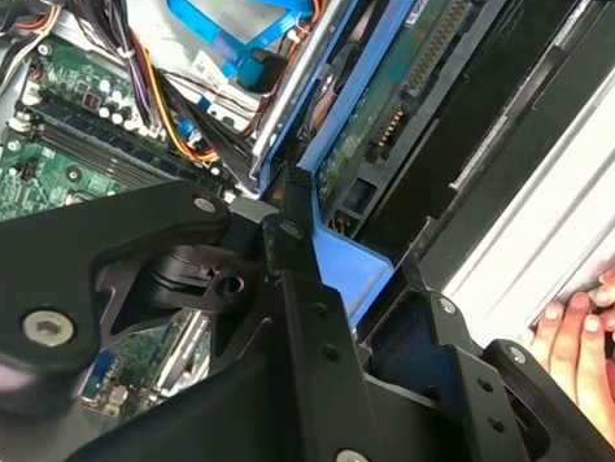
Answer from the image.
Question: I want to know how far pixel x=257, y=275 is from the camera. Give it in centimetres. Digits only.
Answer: 11.5

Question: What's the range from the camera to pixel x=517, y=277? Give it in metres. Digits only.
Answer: 0.442

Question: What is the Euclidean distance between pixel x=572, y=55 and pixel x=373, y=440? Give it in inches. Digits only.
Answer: 7.2

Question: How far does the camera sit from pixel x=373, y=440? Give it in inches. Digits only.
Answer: 2.8

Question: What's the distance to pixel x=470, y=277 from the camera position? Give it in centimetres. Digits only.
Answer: 44.1

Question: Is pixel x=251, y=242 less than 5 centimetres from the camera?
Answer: no

